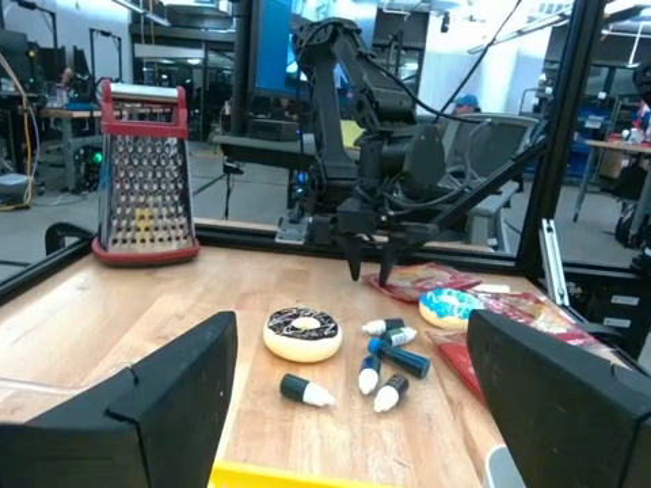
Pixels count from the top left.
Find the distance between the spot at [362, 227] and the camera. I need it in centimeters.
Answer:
57.7 cm
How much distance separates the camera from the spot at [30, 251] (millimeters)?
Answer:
2884 mm
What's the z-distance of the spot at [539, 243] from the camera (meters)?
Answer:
0.745 m
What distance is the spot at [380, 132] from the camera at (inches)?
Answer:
22.7 in
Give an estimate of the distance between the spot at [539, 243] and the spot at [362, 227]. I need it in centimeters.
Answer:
35.2 cm
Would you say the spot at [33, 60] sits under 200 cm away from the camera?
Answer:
no
